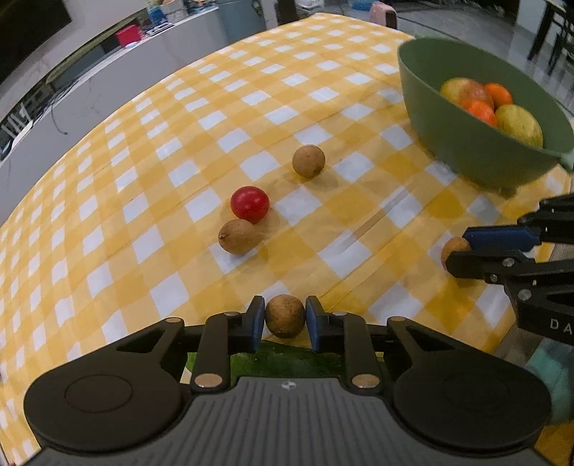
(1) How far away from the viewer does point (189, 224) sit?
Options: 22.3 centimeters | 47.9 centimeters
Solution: 22.3 centimeters
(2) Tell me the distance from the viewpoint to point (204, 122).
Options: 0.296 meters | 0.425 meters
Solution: 0.296 meters
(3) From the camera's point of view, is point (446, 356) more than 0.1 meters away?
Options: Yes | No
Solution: No
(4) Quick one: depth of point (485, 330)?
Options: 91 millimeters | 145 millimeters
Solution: 145 millimeters
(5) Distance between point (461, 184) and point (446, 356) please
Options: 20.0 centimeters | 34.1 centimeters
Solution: 20.0 centimeters
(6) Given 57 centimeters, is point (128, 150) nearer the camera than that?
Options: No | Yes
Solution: Yes
